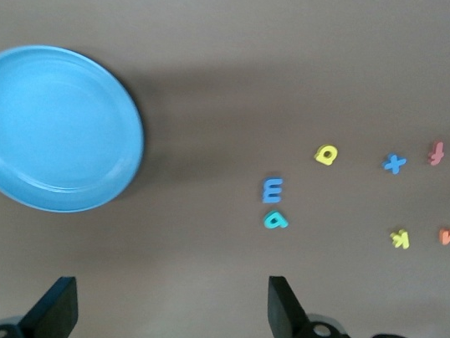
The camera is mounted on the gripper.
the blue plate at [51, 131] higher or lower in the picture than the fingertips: Higher.
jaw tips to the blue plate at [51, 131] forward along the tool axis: 0.226 meters.
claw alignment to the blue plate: Left 0.159 meters; up 0.077 meters.
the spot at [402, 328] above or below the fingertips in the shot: Below.
